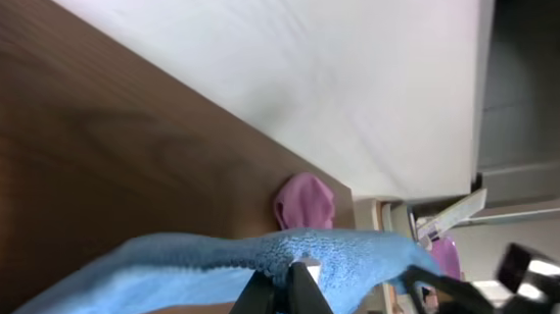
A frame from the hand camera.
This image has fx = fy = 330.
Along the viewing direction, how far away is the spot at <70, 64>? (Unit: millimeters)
Its depth is about 296 mm.
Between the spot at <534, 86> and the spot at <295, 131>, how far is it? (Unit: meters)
It's about 0.540 m.
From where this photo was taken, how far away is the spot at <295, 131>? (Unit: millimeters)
Estimated at 655 mm.
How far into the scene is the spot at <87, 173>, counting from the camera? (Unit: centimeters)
28.9 cm from the camera.
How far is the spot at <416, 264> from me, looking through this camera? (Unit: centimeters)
The spot at <416, 264> sits about 30.3 cm away.
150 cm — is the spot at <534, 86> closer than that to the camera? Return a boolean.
true
